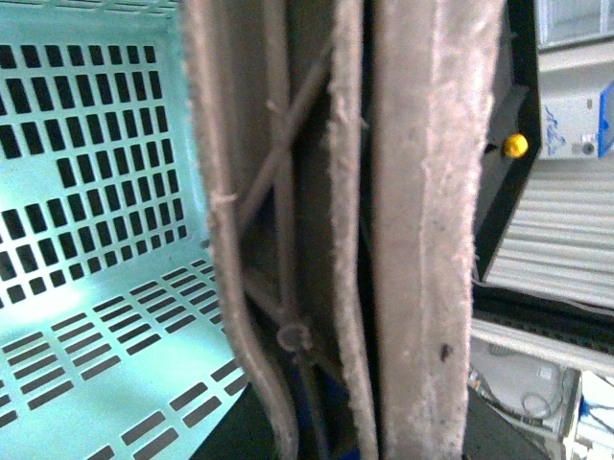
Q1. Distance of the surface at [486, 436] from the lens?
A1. 2.3 inches

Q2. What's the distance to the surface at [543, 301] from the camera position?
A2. 31.6 inches

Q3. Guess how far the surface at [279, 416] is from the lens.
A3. 2.4 inches

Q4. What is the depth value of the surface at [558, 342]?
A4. 30.3 inches

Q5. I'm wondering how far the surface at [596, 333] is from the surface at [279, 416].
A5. 35.7 inches

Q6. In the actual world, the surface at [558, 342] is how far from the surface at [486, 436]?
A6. 34.7 inches

